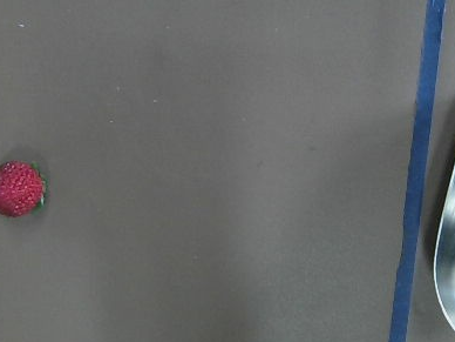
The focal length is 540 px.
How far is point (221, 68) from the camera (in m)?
0.32
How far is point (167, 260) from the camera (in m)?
0.33
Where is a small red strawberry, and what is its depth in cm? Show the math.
Location: (14, 188)
Edge pixels: (3, 165), (27, 212)
Size in pixels = sqrt((27 - 3)^2 + (212 - 165)^2) = 53 px
Physical size: about 3.1 cm
Depth = focal length * physical size / size in pixels = 540 * 3.1 / 53 = 31.6 cm
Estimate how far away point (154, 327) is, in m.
0.34
